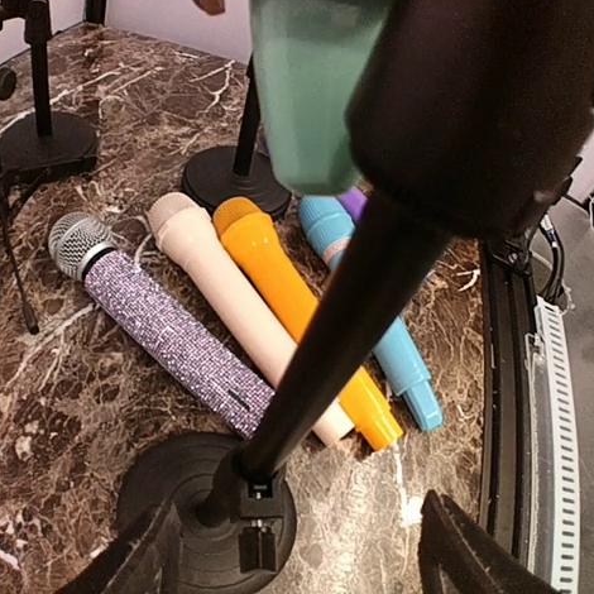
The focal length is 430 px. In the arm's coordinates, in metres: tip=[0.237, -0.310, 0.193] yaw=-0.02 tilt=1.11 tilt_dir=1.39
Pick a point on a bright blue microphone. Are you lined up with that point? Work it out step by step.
Bright blue microphone: pixel (327, 224)
Going straight down, the gripper lands at: (264, 536)
Gap right in the image ≈ 0.076 m
Gap up in the image ≈ 0.269 m
Image right, in the arm's axes = (cos(yaw), sin(yaw)) = (cos(-0.02), sin(-0.02)) = (1.000, -0.020)
Image up, in the arm's axes = (-sin(yaw), cos(yaw)) = (0.020, 1.000)
Move = gap right × image right + gap up × image up = 0.076 × (1.000, -0.020) + 0.269 × (0.020, 1.000) = (0.081, 0.267) m
New position = tip + move = (0.237, -0.310) + (0.081, 0.267) = (0.318, -0.043) m
Length of the move = √(0.081² + 0.267²) = 0.279 m
Lined up (within 0.02 m)? 0.279 ≥ 0.02, so no
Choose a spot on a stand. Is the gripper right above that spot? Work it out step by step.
Stand: pixel (220, 173)
Going straight down, the gripper lands at: (264, 536)
Gap right in the image ≈ -0.025 m
Gap up in the image ≈ 0.329 m
Image right, in the arm's axes = (cos(yaw), sin(yaw)) = (cos(-0.02), sin(-0.02)) = (1.000, -0.020)
Image up, in the arm's axes = (-sin(yaw), cos(yaw)) = (0.020, 1.000)
Move = gap right × image right + gap up × image up = -0.025 × (1.000, -0.020) + 0.329 × (0.020, 1.000) = (-0.018, 0.330) m
New position = tip + move = (0.237, -0.310) + (-0.018, 0.330) = (0.219, 0.020) m
Length of the move = √((-0.018)² + 0.330²) = 0.330 m
Lined up (within 0.02 m)? 0.330 ≥ 0.02, so no
